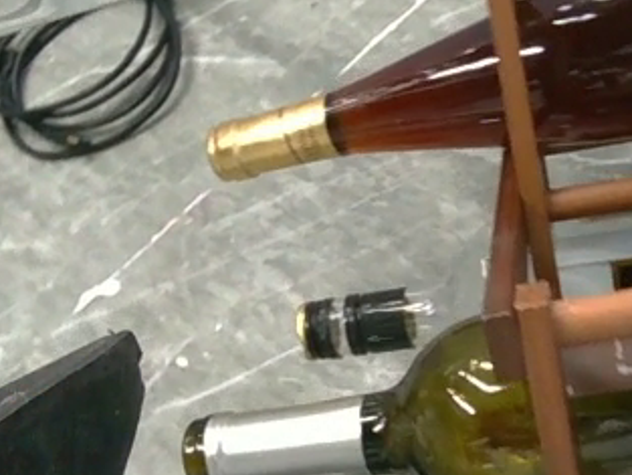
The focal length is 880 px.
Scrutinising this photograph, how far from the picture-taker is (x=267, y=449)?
0.310m

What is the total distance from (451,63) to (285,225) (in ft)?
0.682

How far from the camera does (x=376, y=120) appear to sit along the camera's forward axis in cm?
38.8

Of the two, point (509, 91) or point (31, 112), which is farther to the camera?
point (31, 112)

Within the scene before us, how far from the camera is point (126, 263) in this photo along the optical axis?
1.905 ft

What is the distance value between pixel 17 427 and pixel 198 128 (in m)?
0.515

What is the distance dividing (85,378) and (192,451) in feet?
0.643

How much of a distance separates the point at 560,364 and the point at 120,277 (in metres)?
0.399

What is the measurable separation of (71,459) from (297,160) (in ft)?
0.960

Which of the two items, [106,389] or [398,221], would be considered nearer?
[106,389]

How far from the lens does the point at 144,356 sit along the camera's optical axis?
21.35 inches

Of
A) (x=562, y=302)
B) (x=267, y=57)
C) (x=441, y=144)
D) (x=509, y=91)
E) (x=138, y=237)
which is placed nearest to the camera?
(x=562, y=302)

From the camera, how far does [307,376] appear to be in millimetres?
498

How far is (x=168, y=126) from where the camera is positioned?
0.627 m

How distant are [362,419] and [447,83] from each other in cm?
15.2

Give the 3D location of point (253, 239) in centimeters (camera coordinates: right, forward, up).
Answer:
(-3.7, 55.7, -0.1)

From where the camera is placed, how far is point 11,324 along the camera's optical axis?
58.9 cm

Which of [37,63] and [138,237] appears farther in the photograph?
[37,63]

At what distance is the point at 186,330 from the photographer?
541 mm

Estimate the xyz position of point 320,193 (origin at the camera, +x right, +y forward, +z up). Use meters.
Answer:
(0.004, 0.556, 0.028)

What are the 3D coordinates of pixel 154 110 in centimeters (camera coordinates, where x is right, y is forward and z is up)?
(-11.1, 63.4, 8.9)

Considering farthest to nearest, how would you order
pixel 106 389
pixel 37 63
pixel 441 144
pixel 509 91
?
pixel 37 63
pixel 441 144
pixel 509 91
pixel 106 389

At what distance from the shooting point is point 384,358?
0.487 m
